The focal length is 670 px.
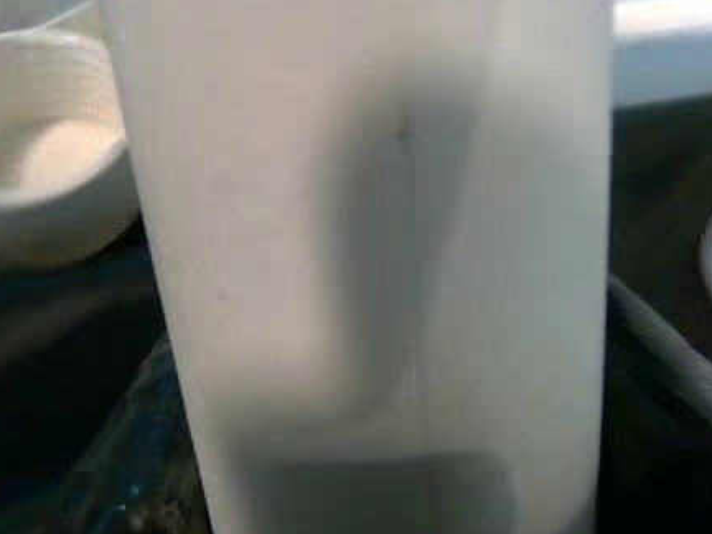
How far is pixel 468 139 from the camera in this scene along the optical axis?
52 mm

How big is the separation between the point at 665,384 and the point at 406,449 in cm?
2.6

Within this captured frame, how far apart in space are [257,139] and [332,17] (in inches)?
0.43

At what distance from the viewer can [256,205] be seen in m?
0.05

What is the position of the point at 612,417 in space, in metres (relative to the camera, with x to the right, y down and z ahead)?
(0.023, 0.014, 0.064)

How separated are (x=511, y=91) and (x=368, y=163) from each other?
0.041 feet

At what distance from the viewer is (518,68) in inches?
2.06

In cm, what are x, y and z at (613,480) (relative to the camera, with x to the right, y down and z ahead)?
(2.4, 2.0, 6.5)

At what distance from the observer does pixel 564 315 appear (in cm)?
5.8

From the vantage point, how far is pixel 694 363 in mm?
68

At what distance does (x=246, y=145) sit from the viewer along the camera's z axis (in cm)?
5.2

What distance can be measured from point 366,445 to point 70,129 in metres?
0.16

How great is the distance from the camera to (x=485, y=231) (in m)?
0.05

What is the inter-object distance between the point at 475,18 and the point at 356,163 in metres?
0.01

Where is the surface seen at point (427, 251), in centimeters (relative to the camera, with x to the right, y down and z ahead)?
(0.6, -0.1, 5.3)

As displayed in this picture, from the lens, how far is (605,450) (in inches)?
2.55

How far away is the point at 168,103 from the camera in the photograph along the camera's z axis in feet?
0.17
